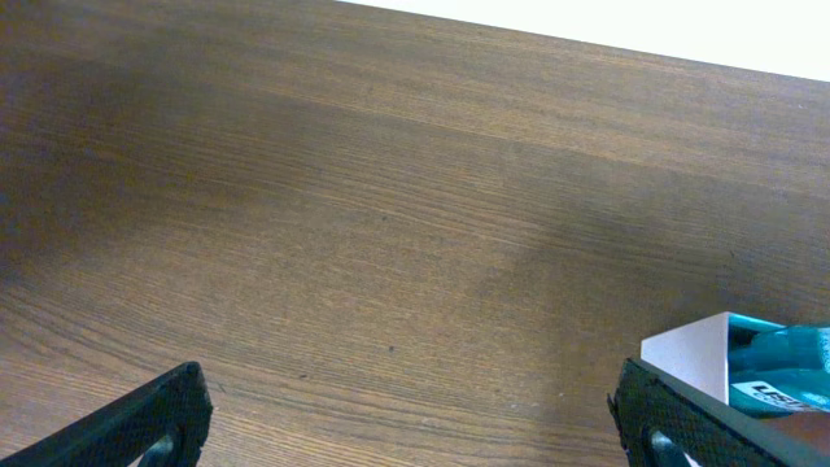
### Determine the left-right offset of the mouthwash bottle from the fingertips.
Right 7.1 inches

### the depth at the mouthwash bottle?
Approximately 8.1 inches

